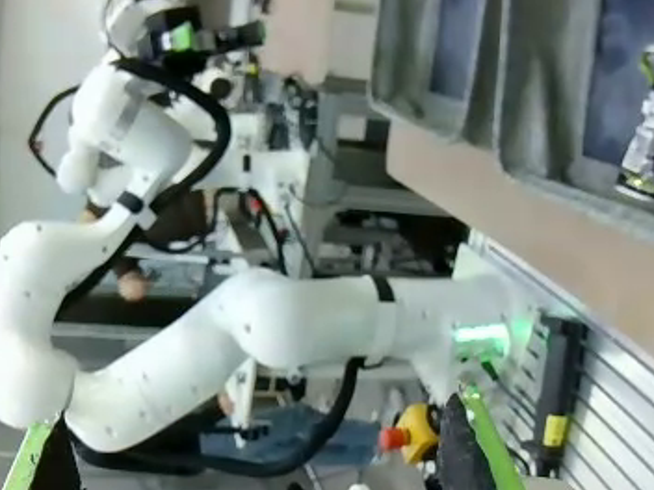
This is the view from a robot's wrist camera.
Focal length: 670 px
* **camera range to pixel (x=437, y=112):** 87.4cm
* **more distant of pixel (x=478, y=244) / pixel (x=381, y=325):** pixel (x=478, y=244)
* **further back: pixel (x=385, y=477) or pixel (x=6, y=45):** pixel (x=6, y=45)
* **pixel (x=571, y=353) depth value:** 79.1cm
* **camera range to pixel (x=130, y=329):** 558.7cm
